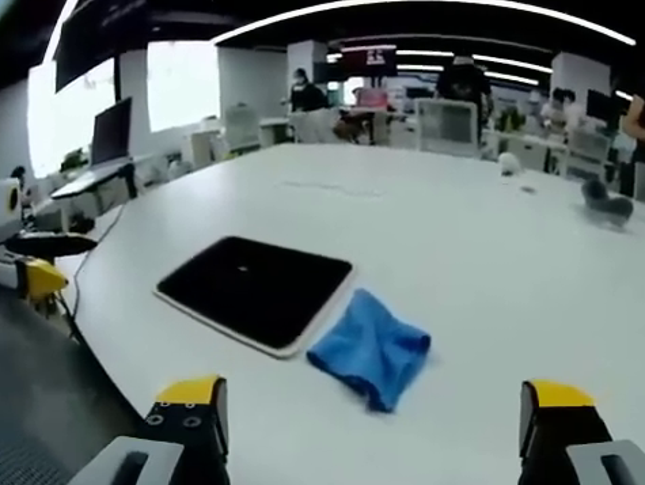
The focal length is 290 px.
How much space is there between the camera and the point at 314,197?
24.25 inches

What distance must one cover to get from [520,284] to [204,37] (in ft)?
20.66

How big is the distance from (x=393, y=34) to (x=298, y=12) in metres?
2.01

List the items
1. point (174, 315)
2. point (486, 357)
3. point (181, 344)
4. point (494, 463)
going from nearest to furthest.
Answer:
1. point (494, 463)
2. point (486, 357)
3. point (181, 344)
4. point (174, 315)

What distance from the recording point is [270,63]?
5797mm

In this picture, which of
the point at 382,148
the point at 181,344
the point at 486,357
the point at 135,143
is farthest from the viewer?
the point at 135,143

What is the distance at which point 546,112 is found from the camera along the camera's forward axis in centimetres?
279.3

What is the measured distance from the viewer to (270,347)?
0.24 metres

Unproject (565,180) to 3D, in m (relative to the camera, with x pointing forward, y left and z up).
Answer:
(0.812, -0.938, 0.265)

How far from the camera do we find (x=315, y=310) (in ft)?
0.93

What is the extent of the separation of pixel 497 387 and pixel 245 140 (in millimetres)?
3952

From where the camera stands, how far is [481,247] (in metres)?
0.39

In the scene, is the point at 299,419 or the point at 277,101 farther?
the point at 277,101

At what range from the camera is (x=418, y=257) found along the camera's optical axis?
374 millimetres

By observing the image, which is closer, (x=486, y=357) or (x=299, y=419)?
(x=299, y=419)

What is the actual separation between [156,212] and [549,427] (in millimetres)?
770

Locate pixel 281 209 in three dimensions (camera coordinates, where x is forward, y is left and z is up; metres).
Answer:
(0.561, 0.081, 0.064)

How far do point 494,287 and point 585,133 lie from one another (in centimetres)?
315.9

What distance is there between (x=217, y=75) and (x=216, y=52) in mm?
532

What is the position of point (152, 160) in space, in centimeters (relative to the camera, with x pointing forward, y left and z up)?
(422.7, 298.0, 141.2)

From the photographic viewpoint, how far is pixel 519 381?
18.2 centimetres

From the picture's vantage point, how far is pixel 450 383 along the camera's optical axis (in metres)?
0.20

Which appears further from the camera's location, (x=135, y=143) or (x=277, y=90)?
(x=277, y=90)
